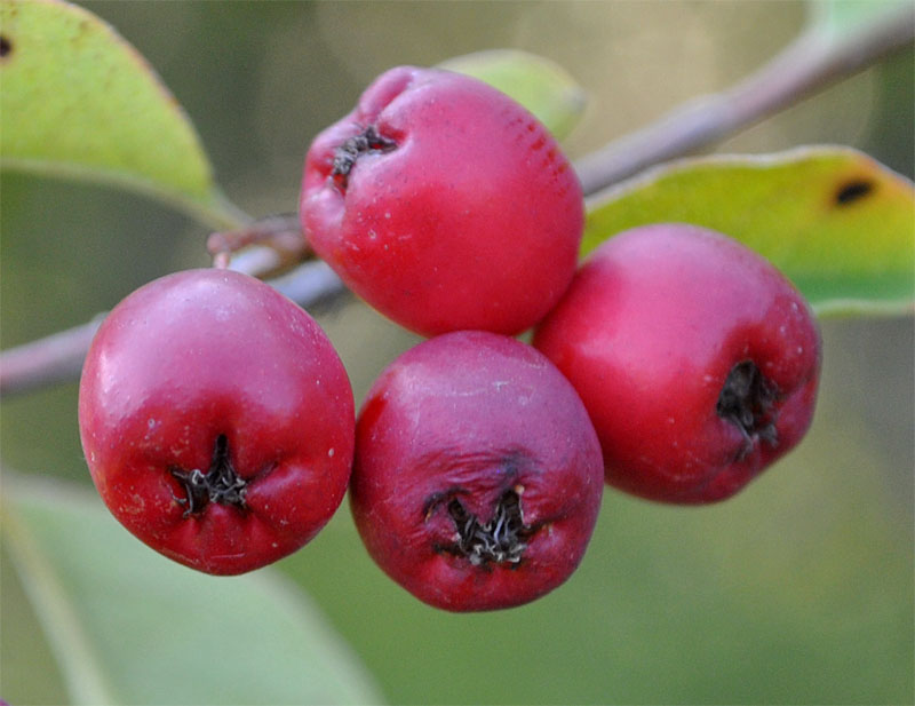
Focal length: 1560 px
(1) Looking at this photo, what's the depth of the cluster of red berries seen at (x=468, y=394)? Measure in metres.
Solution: 0.047 metres
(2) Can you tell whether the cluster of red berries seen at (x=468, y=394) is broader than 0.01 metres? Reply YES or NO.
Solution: YES
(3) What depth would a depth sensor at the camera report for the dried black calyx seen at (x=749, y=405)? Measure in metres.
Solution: 0.052 metres
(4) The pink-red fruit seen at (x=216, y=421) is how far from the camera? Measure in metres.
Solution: 0.044 metres
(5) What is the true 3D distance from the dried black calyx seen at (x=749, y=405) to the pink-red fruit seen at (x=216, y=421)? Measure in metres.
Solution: 0.018 metres
